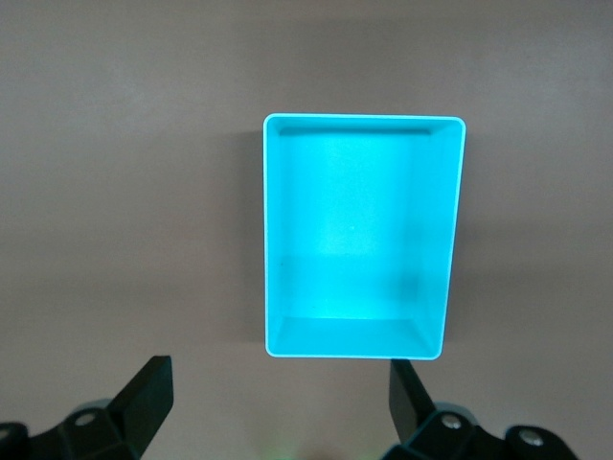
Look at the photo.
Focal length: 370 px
Need depth of the point at (197, 405) from the camera.
a. 136.7 cm b. 92.5 cm c. 62.6 cm
=> c. 62.6 cm
How far is the point at (511, 331) from where the picture was taken?
a. 19.9 cm b. 34.1 cm c. 58.3 cm d. 11.6 cm
=> c. 58.3 cm
Give the 3D distance separating the point at (197, 405) and the point at (73, 42).
a. 249.4 cm b. 120.6 cm c. 515.8 cm d. 58.3 cm
=> d. 58.3 cm
How far is the point at (536, 113) located from the point at (511, 331)?
a. 15.1 cm b. 33.0 cm
=> b. 33.0 cm
I need the depth offset of the point at (292, 387) relative to the point at (536, 113), please.
a. 17.0 cm b. 10.3 cm
=> b. 10.3 cm
Could you estimate how far the point at (27, 205) is from the camera?
a. 55.3 cm b. 116.3 cm
=> a. 55.3 cm
